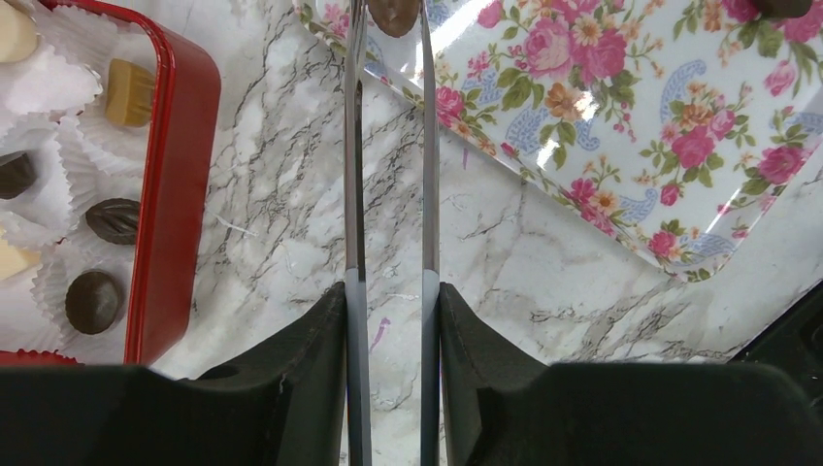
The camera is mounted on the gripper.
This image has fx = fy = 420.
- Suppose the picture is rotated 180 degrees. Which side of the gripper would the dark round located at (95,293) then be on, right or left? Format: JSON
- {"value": "right"}
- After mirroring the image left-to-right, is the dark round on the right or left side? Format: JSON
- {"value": "right"}
